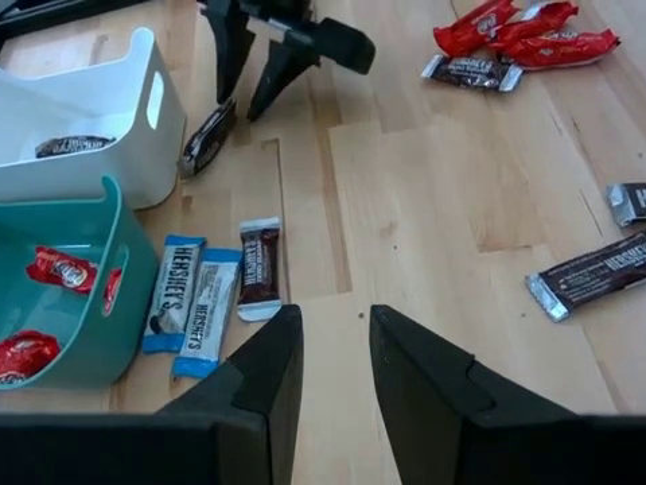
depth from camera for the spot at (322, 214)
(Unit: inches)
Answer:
13.2 inches
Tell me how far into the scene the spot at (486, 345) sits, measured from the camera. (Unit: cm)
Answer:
26.9 centimetres
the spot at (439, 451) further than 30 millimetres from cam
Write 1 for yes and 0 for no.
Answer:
1
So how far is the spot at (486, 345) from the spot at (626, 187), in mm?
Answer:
141 millimetres
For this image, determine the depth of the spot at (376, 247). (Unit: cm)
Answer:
31.4 centimetres
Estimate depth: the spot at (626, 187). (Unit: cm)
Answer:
29.4 centimetres
